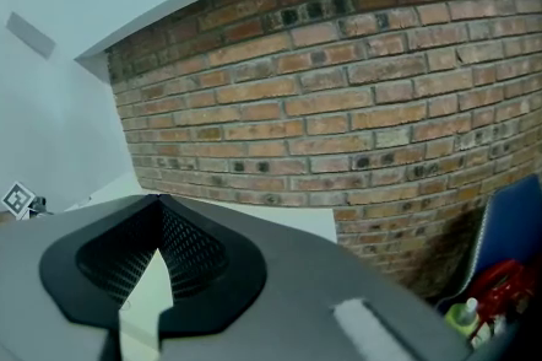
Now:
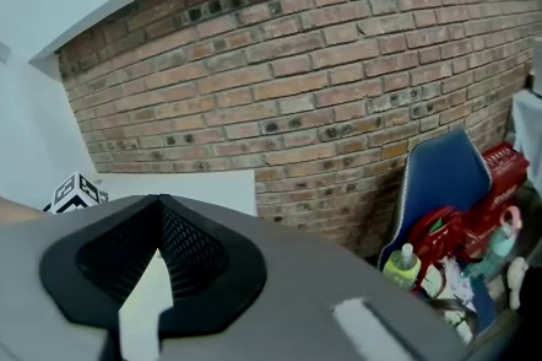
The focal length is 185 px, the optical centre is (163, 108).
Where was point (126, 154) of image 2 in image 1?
[180, 173]
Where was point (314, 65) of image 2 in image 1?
[416, 93]
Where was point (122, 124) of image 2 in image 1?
[179, 140]
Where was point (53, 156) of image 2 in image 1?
[94, 167]
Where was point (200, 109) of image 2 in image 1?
[284, 134]
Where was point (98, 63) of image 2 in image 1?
[158, 66]
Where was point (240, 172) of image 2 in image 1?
[318, 210]
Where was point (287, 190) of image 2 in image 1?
[360, 232]
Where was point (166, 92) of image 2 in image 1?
[242, 109]
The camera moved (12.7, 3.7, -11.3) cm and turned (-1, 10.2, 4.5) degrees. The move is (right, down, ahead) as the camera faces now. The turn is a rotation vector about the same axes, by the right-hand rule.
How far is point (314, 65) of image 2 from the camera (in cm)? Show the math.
In image 1: (416, 93)
Lens distortion: too large to triangulate
Depth ≈ 44.8 cm
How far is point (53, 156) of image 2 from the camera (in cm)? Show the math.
In image 1: (94, 167)
Lens distortion: too large to triangulate
Depth ≈ 81.5 cm
